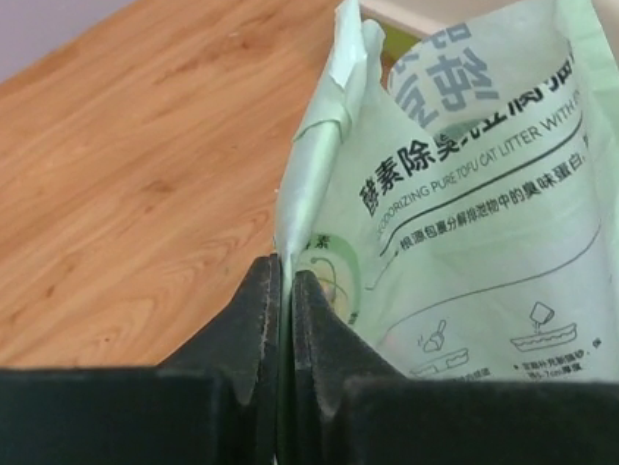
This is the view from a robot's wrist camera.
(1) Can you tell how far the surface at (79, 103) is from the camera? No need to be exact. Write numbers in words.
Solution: Fifty-three centimetres.
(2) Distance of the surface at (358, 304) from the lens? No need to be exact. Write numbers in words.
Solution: Nineteen centimetres.
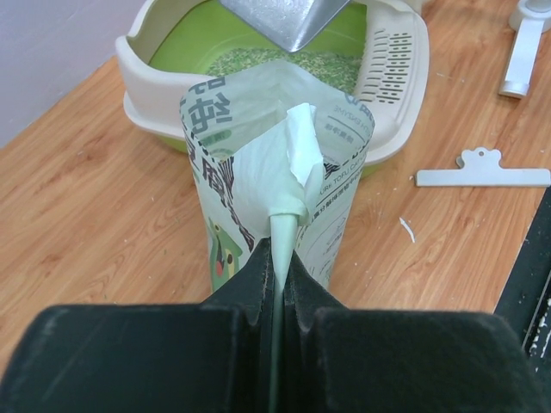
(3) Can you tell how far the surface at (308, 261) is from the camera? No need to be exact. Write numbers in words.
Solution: Sixteen centimetres.
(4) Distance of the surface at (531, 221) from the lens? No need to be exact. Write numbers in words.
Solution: Thirty-seven centimetres.
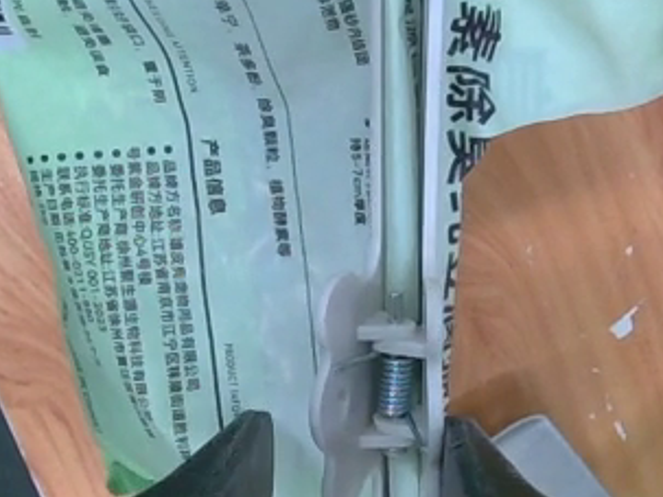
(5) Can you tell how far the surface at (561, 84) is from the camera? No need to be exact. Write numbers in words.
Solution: Eighteen centimetres.
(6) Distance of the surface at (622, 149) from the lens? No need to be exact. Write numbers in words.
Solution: Thirty-two centimetres.
